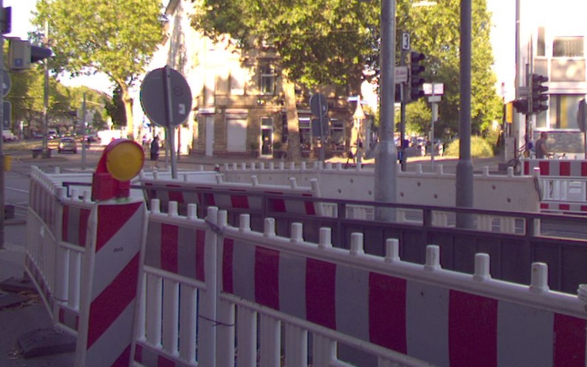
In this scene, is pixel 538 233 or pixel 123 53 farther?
pixel 123 53

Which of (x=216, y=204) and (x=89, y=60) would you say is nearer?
(x=216, y=204)

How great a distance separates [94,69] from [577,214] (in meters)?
64.2

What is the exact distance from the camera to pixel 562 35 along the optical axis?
36238 millimetres

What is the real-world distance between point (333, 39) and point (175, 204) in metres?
36.3

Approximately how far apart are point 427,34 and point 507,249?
3605 centimetres

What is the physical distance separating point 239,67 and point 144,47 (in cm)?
2019

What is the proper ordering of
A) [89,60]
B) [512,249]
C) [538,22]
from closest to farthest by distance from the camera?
[512,249]
[538,22]
[89,60]

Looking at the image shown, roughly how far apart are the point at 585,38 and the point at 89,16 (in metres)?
38.6

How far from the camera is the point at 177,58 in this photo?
75.4 m

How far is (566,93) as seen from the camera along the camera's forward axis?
36.4m

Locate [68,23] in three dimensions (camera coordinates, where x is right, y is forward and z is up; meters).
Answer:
(-17.88, 58.81, 12.52)

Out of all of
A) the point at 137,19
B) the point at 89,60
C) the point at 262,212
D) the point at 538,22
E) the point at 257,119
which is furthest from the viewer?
the point at 89,60

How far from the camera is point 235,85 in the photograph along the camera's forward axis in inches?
2129

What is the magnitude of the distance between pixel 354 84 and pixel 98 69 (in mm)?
22976

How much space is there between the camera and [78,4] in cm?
5943

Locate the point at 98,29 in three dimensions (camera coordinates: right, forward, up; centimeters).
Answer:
(-1643, 6215, 1276)

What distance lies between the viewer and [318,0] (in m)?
33.7

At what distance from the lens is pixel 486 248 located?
998 centimetres

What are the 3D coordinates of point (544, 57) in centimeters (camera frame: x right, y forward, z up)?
(1527, 4215, 741)

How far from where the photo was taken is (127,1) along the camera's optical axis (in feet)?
191

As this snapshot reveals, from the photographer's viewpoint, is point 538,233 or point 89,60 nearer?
point 538,233

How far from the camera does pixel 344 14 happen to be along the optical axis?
3515 centimetres
